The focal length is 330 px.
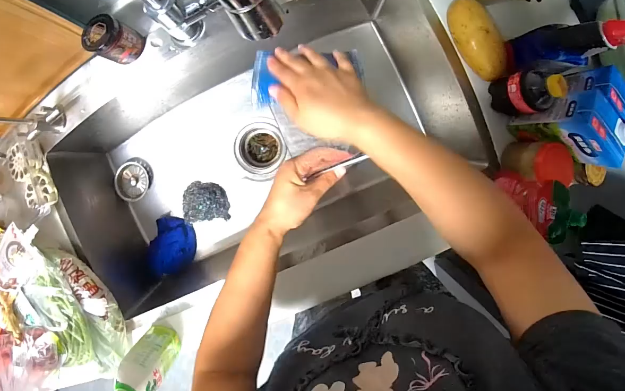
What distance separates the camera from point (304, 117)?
0.331 meters

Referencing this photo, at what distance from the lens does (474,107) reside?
471mm

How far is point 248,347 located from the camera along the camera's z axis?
12.93 inches

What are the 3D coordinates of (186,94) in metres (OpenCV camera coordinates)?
(-0.234, -0.198, 0.567)

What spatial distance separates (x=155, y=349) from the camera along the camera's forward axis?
1.411 feet

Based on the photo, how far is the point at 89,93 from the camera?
0.450 metres

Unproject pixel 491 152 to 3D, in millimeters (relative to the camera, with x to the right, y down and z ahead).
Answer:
(289, -78, 470)

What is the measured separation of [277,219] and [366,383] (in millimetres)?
203

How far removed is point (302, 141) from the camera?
1.250 ft

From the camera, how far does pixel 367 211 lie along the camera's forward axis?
0.585m

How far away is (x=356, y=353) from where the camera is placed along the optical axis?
303 mm

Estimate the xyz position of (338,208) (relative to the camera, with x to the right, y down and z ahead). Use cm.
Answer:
(5.0, 2.5, 61.6)

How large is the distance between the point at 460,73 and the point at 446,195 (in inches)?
11.25

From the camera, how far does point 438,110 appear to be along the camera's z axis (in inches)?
22.26
